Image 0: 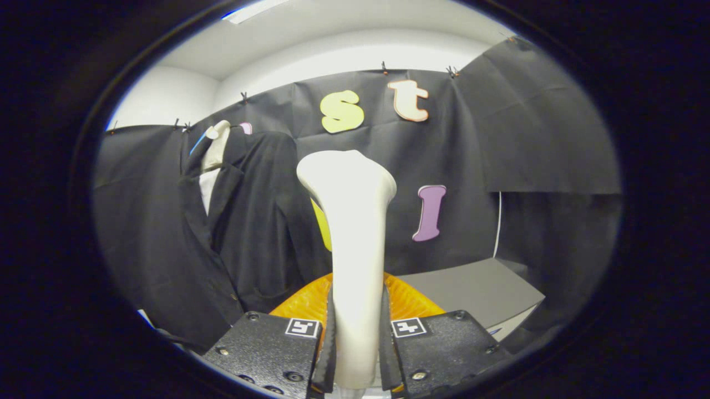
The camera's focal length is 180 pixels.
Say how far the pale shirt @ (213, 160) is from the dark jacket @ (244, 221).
208 mm.
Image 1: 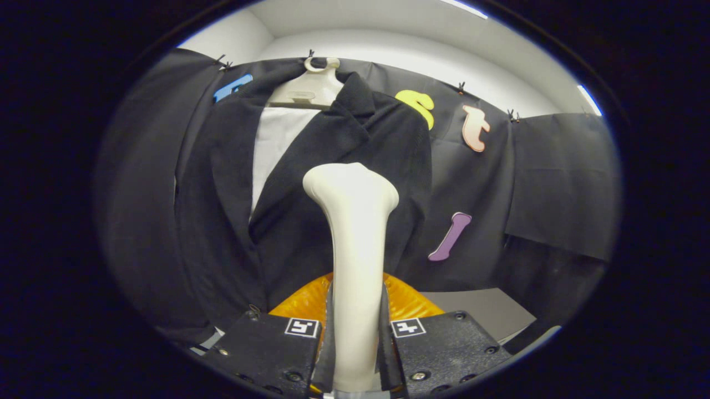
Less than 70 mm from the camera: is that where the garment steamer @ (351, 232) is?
No.
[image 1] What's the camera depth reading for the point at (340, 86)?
231 mm.
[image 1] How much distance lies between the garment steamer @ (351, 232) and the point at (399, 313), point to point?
64 mm.
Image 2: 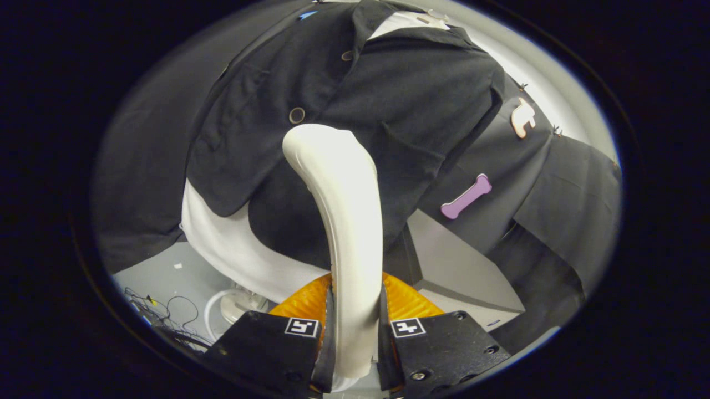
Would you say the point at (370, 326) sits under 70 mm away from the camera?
No.
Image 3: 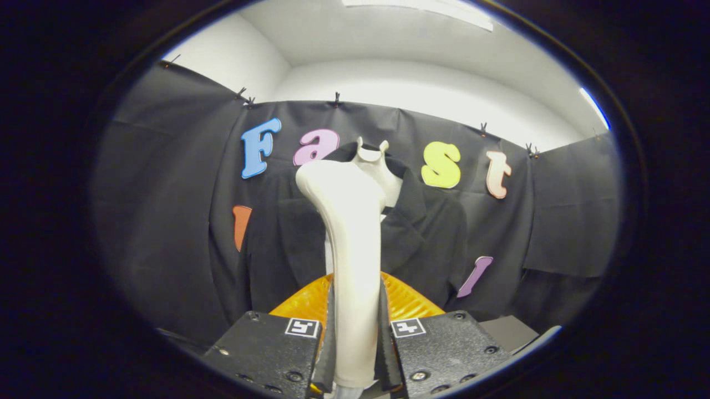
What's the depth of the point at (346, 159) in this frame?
325 mm.
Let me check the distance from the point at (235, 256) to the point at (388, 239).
877 mm.
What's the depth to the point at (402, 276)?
258 mm.
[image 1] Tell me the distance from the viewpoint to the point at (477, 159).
690 mm.
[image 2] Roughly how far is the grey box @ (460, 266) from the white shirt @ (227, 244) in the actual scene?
408 mm.
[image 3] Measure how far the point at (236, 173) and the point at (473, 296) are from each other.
1469 mm.
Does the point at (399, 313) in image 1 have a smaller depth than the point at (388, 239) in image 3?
Yes.
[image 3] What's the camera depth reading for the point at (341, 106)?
826 mm.
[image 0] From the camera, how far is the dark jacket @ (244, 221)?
301 mm.
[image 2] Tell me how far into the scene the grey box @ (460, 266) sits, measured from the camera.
281 mm.
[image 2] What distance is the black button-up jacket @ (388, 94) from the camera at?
172 mm.
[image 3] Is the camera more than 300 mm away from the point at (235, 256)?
Yes.
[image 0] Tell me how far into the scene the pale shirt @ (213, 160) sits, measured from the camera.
323 mm.
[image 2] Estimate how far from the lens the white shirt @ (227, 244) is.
234 mm.
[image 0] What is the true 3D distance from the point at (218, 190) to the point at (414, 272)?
856 mm.
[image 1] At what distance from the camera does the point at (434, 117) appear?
651 mm.
